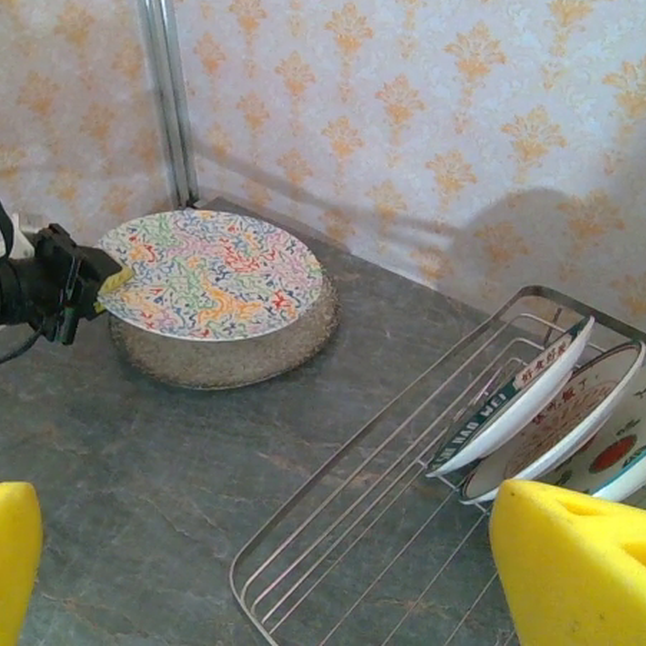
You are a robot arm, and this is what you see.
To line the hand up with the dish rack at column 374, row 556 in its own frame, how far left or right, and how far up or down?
Move 9.1 centimetres right and 31.9 centimetres down.

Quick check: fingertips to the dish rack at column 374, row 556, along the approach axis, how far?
Approx. 25.0 centimetres.

